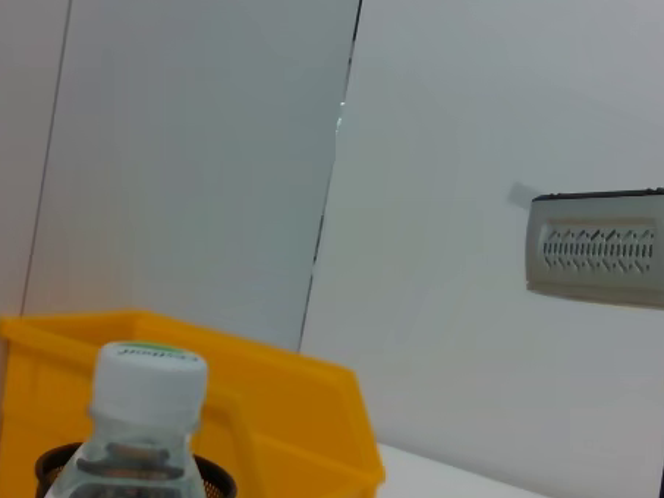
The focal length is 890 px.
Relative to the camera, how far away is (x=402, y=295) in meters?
0.89

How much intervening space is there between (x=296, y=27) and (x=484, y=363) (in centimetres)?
35.9

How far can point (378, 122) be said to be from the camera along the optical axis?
89.4cm

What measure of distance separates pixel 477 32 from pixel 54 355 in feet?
1.71

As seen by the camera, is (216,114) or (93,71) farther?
(216,114)

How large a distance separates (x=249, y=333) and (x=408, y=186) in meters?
0.21

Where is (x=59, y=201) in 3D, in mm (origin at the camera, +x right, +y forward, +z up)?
(-176, 568, 31)

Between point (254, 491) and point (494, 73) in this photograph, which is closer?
point (254, 491)

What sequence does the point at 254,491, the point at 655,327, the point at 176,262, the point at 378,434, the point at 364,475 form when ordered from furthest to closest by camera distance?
the point at 378,434
the point at 655,327
the point at 176,262
the point at 364,475
the point at 254,491

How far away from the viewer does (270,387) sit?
606 millimetres

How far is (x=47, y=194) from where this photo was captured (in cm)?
55.7

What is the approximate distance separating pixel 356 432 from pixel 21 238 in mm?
246

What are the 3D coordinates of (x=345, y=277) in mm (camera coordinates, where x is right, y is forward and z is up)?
(13, 911, -29)

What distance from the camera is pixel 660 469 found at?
796 mm

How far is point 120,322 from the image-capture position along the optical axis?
63.3 centimetres

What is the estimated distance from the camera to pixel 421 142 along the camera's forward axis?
87.6 centimetres

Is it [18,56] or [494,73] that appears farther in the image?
[494,73]

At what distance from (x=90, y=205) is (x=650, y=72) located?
19.53 inches

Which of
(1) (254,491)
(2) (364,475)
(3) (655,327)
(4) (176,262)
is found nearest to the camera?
(1) (254,491)

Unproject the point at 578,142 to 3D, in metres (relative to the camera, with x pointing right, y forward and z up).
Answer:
(0.220, 0.818, 0.096)

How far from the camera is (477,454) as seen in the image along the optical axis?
86.0cm

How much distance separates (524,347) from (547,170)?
16.5cm

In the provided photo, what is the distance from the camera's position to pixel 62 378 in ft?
1.71
